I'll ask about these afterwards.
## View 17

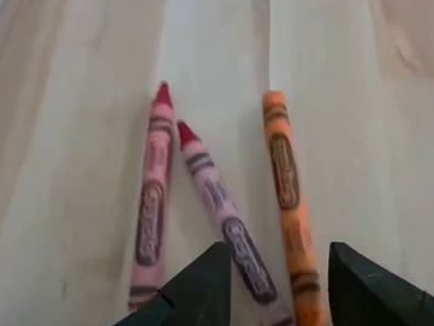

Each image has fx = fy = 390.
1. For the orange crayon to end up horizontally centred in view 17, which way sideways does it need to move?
left
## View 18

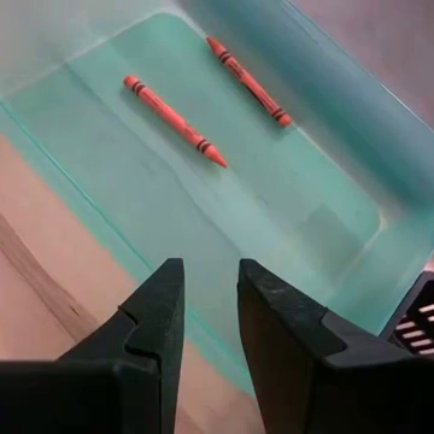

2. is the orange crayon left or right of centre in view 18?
left
